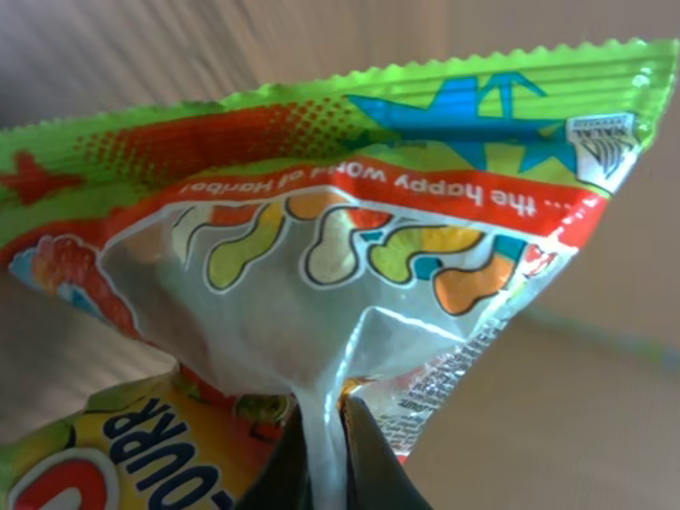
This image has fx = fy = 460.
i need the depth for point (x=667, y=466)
0.592 m
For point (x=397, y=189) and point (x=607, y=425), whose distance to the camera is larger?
point (x=607, y=425)
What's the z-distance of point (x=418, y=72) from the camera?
0.073 m
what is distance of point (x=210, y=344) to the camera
0.085 m
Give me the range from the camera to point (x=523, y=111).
0.077 m
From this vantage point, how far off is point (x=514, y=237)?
0.081 m
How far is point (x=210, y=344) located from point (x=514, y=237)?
0.058 m
